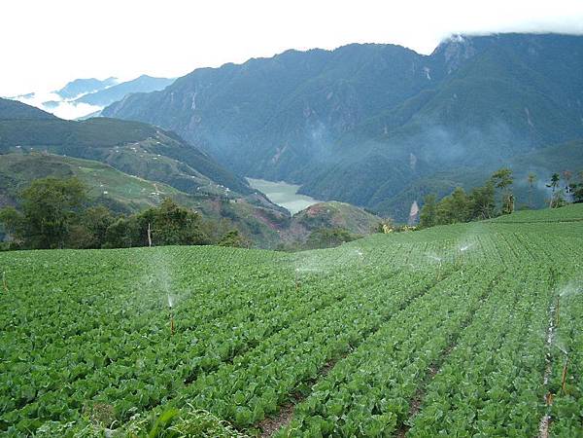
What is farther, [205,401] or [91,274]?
[91,274]

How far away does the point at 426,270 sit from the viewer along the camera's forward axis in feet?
96.3

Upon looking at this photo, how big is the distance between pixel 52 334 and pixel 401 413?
10.7 metres

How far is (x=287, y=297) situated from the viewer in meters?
20.4

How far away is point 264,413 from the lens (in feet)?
33.0

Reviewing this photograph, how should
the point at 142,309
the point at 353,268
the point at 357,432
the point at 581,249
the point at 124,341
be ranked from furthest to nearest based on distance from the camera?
the point at 581,249 → the point at 353,268 → the point at 142,309 → the point at 124,341 → the point at 357,432

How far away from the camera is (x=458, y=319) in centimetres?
1717

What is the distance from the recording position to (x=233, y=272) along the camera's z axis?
27.5 metres

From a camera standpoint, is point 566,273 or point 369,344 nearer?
point 369,344

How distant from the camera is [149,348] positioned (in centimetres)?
1273

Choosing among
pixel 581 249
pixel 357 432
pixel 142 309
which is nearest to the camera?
pixel 357 432

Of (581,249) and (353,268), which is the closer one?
(353,268)

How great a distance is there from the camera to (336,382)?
11609 millimetres

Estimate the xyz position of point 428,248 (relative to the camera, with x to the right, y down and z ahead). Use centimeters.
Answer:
(1363, 294, 4353)

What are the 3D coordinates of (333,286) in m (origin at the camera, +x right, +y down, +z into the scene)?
(2.22, 3.55, 23.06)

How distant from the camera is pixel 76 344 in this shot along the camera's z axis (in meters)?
13.4

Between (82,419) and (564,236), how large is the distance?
53.0 m

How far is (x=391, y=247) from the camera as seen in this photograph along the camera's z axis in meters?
44.7

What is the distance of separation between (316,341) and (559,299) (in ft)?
47.2

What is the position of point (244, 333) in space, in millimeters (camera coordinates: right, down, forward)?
(-1591, 3855, 14828)

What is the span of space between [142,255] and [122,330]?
21.3 meters

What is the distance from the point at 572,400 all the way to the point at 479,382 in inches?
81.6

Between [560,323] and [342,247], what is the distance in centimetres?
3307
